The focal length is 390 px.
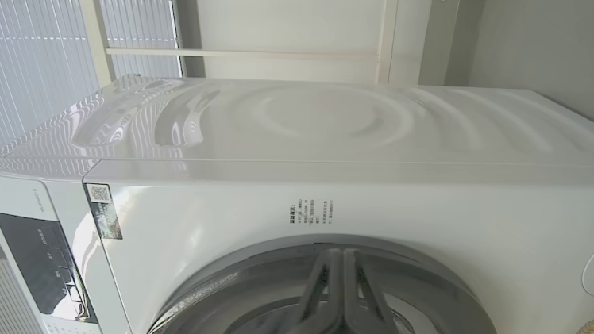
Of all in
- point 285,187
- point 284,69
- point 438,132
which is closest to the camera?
point 285,187

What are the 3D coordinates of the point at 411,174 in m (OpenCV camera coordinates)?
(0.123, 0.008, 0.416)

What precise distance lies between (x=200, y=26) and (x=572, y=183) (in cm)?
114.3

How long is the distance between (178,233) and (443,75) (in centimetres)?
95.2

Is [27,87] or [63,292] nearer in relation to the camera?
[63,292]

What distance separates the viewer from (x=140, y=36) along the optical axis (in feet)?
4.304

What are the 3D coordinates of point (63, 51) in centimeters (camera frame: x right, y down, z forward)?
(-75.3, -36.6, 138.5)

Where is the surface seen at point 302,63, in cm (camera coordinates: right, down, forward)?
(1.9, -32.3, 130.4)

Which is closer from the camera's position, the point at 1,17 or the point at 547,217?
the point at 547,217

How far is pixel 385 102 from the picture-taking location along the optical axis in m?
0.646

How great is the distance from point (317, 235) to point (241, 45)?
1004 millimetres

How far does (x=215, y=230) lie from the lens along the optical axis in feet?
1.349

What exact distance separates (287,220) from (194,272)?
12.3 centimetres

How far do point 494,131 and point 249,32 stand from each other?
3.007 ft

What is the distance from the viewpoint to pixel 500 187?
0.397 metres

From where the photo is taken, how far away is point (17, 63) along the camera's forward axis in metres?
1.403

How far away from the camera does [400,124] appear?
56.1 cm

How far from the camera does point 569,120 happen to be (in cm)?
58.6

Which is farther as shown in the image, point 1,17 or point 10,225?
point 1,17

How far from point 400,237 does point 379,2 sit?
1003mm

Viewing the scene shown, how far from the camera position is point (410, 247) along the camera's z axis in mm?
415

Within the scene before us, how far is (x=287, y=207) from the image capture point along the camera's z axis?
1.322ft

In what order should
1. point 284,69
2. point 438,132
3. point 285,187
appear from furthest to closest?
point 284,69 → point 438,132 → point 285,187
